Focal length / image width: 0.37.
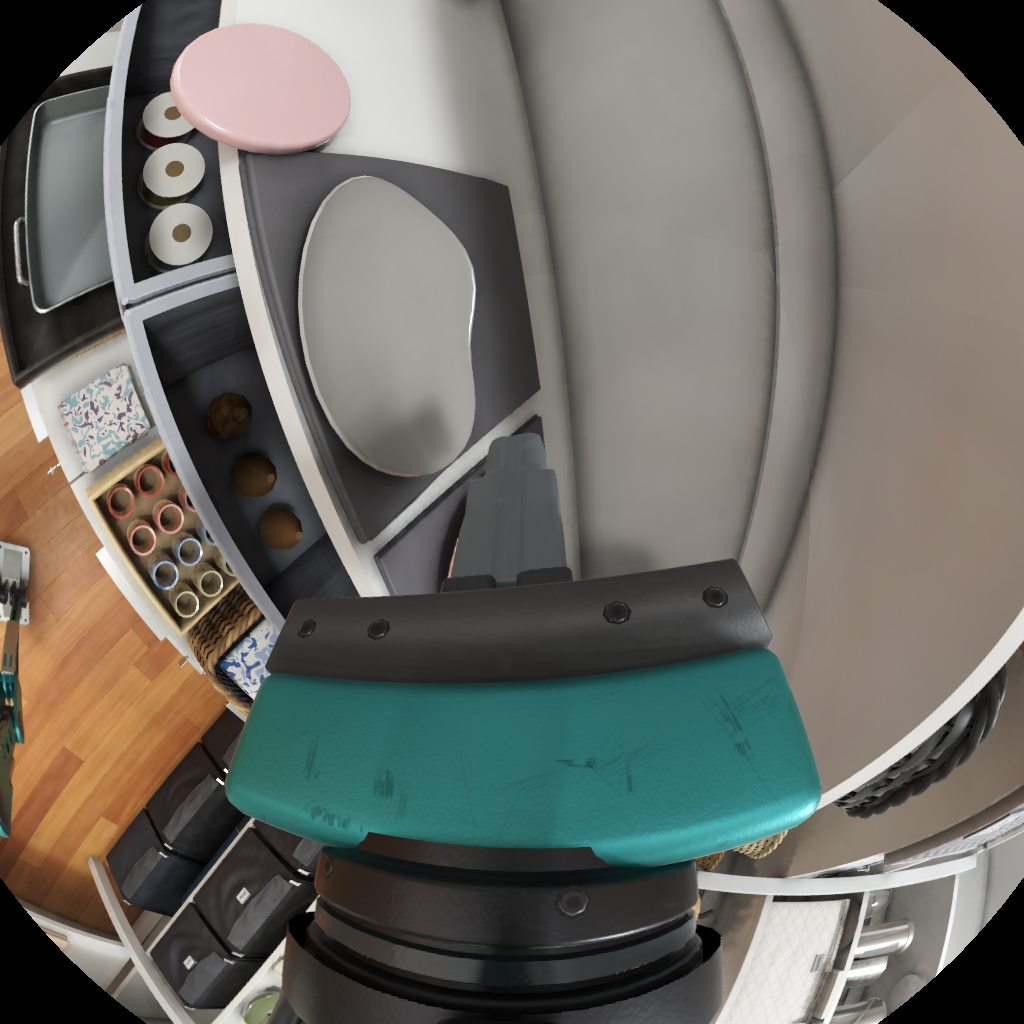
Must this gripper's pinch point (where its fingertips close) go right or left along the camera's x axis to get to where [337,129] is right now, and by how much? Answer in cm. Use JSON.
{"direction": "left", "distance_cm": 8.4}

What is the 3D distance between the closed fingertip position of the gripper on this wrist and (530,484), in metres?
0.04

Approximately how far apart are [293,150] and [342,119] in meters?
0.04

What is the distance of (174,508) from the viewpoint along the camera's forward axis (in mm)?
398

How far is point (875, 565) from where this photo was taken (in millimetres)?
169

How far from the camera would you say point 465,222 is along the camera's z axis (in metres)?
0.20

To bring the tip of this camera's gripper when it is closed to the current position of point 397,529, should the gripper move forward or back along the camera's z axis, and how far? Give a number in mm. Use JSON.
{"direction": "forward", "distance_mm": 63}

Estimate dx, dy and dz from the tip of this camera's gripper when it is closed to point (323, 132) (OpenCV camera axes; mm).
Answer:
(-87, -149, -61)

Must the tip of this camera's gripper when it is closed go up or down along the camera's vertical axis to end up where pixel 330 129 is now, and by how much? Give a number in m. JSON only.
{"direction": "up", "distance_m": 0.154}

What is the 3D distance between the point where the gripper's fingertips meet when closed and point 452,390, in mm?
89

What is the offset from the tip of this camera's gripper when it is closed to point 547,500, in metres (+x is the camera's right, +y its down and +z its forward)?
(0.006, 0.016, -0.047)

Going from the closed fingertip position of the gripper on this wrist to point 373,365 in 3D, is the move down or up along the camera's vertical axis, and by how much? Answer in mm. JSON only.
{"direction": "up", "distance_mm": 51}

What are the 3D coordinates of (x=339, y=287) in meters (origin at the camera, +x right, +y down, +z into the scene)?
(-0.075, -0.097, 0.133)

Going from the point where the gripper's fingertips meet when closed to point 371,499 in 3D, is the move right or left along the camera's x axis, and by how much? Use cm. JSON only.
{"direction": "left", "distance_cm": 7.4}

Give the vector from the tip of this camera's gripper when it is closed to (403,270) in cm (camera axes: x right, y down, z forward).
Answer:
(-6.0, -10.7, 1.3)

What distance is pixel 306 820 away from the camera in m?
0.04

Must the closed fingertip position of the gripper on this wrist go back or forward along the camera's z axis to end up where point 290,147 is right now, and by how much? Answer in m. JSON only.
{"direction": "back", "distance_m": 0.069}

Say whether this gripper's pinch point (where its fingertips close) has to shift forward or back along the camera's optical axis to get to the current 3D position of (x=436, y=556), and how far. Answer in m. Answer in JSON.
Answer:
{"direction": "forward", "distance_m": 0.089}
